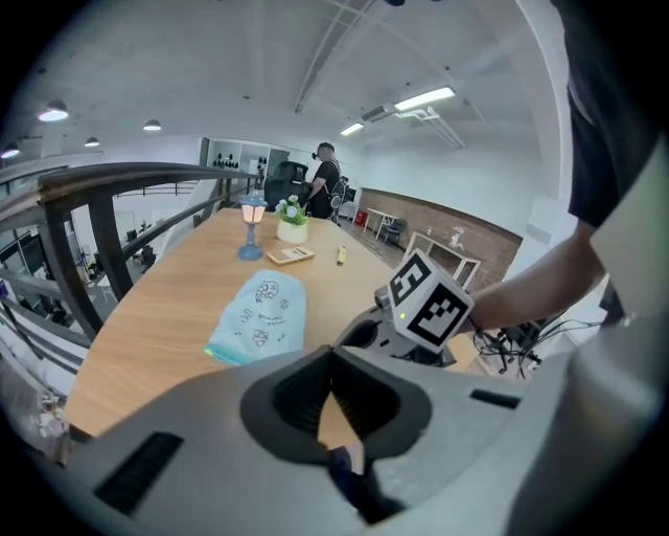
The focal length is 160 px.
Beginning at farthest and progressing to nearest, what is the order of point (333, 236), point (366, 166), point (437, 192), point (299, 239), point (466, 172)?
1. point (366, 166)
2. point (437, 192)
3. point (466, 172)
4. point (333, 236)
5. point (299, 239)

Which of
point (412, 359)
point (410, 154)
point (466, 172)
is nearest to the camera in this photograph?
point (412, 359)

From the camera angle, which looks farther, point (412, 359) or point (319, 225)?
point (319, 225)

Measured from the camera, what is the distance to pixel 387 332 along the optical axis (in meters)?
0.175

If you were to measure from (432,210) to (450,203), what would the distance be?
0.446m

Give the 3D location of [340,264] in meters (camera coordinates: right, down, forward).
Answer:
(0.029, -0.012, 0.548)

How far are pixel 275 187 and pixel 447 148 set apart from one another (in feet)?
12.611

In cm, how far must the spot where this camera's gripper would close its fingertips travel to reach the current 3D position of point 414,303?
7.1

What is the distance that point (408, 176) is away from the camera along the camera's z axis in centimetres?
350.5

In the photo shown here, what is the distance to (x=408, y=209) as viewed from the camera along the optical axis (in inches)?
144.39

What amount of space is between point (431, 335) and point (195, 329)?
0.324 m

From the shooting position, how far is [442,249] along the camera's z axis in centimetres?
290.7

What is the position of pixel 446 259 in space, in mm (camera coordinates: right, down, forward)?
(2372, -178, 2823)

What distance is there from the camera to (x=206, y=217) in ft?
10.470

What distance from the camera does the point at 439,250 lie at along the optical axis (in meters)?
2.974

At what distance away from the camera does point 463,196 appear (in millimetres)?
2421

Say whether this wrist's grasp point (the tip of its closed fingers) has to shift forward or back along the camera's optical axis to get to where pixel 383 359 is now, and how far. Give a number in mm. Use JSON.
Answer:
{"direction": "back", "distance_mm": 32}

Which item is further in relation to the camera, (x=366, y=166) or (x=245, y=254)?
(x=366, y=166)

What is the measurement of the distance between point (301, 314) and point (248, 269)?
217mm

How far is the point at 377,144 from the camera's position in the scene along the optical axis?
426.2cm

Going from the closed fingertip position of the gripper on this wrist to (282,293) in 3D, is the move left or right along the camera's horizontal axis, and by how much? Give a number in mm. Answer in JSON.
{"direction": "left", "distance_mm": 96}

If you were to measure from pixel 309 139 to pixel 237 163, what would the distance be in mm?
2685

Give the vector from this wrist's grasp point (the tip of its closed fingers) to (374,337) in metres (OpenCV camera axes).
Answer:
(0.046, 0.035, 0.075)

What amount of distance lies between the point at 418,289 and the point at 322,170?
1.716 m

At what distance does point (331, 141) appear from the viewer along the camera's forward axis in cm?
429.9

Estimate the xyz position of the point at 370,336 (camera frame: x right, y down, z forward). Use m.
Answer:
(0.054, 0.097, 0.207)

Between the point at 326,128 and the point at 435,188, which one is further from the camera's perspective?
the point at 326,128
